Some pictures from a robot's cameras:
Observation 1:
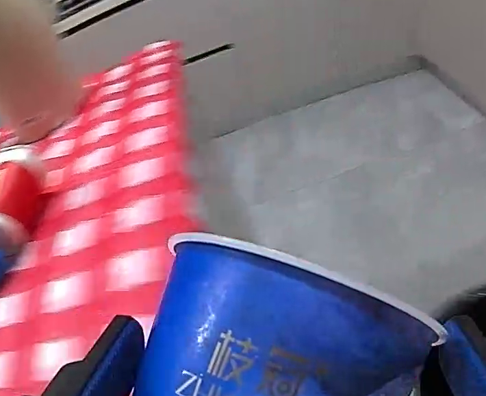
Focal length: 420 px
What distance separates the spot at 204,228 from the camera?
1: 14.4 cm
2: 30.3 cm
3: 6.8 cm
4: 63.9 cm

2

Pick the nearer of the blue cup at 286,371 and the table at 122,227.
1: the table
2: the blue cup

2

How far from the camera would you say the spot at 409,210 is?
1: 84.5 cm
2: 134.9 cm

2

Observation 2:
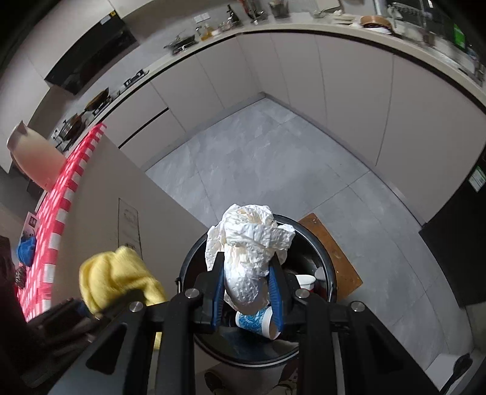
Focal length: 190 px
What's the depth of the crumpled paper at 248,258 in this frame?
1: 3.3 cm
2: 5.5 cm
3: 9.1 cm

3

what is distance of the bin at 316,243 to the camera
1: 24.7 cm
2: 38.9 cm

1

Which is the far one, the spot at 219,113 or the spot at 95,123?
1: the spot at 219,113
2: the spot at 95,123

1

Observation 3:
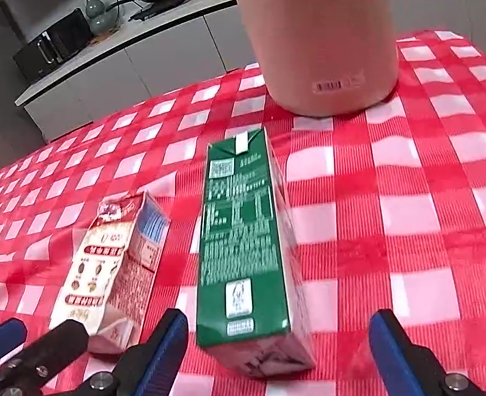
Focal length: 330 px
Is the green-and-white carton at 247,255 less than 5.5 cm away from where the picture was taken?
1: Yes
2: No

2

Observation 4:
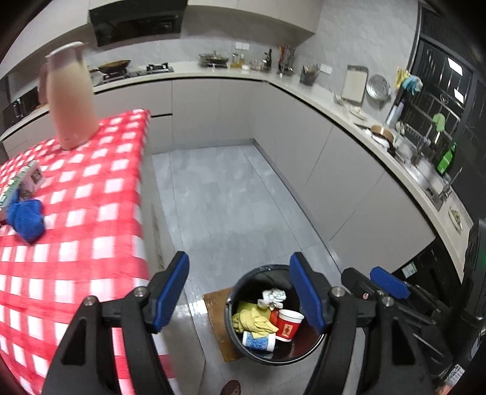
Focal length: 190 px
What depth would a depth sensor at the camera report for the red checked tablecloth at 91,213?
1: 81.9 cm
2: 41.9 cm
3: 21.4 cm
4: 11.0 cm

3

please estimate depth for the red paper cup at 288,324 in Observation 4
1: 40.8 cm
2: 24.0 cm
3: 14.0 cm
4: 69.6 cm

1

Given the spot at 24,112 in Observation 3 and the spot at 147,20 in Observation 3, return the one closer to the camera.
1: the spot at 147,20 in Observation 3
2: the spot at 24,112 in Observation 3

1

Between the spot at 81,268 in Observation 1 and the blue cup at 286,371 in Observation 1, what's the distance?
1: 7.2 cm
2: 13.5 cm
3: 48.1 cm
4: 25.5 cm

4

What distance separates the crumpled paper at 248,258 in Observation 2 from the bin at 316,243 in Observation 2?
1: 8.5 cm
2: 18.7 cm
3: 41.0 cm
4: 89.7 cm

2

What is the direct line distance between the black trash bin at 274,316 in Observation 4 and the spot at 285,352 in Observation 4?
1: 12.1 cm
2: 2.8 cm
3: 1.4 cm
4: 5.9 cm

1

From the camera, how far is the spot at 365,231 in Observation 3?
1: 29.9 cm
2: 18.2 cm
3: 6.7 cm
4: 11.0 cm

2

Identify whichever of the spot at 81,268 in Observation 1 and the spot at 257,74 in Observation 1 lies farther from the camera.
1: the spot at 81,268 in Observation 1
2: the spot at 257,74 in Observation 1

2

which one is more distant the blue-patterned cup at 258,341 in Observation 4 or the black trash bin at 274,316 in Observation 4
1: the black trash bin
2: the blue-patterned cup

1

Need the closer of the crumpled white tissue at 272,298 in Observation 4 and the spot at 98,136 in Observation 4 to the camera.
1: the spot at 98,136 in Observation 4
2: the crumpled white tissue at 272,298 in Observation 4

1

